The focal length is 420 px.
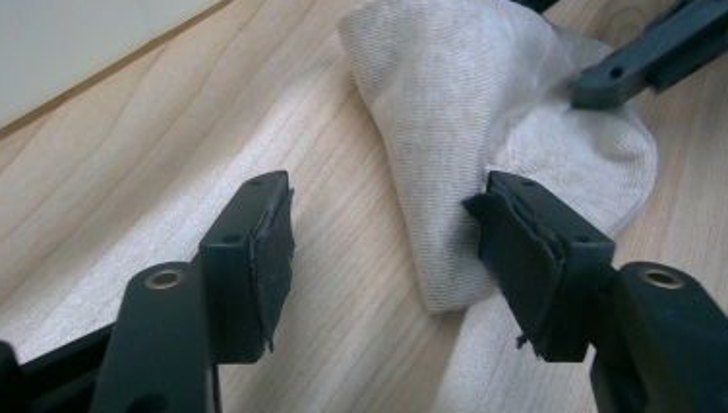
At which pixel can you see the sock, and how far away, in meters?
(471,103), 0.105 meters

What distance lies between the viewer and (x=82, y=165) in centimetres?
10.8

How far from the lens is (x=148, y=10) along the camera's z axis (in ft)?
0.385

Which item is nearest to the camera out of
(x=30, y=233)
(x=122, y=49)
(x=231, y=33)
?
(x=30, y=233)

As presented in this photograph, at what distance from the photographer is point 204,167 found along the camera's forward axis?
0.114 m

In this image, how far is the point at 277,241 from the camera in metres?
0.083

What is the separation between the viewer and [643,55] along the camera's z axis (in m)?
0.111

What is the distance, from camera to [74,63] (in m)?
0.109

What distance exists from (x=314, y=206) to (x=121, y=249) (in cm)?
4.9

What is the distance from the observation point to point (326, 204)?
0.116 meters

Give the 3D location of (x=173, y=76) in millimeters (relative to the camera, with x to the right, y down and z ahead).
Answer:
(-58, -39, 127)

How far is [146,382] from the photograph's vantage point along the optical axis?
1.92 inches

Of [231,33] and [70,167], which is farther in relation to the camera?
[231,33]

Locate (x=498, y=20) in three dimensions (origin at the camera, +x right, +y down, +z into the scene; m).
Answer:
(0.035, -0.048, 0.110)

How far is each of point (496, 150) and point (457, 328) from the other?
47 mm

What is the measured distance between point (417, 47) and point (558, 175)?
50 mm

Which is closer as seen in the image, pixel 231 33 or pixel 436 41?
pixel 436 41

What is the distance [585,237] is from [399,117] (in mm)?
58
